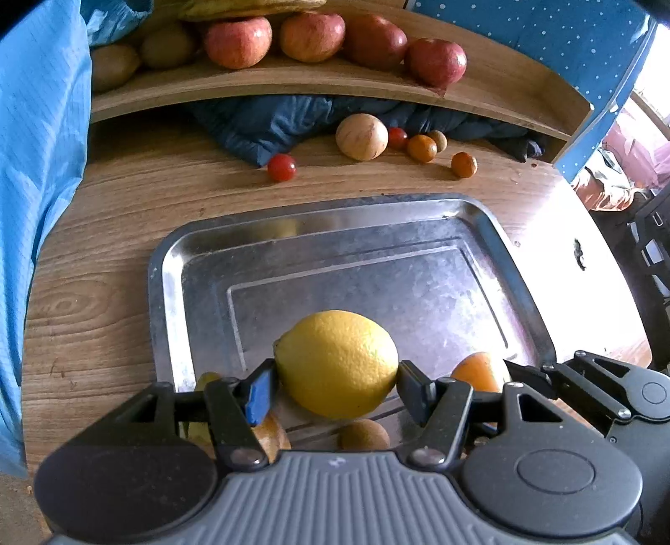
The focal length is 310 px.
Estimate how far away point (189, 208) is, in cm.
22.7
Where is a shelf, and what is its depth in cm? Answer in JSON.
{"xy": [292, 84], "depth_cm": 23.0}
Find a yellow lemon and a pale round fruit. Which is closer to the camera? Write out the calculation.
Yellow lemon: at (337, 362), depth ~ 13.1 cm
Pale round fruit: at (362, 136), depth ~ 25.9 cm
Comparison: 13.1 < 25.9
Closer: yellow lemon
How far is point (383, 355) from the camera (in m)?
0.136
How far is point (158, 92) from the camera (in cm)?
19.7
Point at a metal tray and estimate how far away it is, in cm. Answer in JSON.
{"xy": [377, 218], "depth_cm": 24.9}
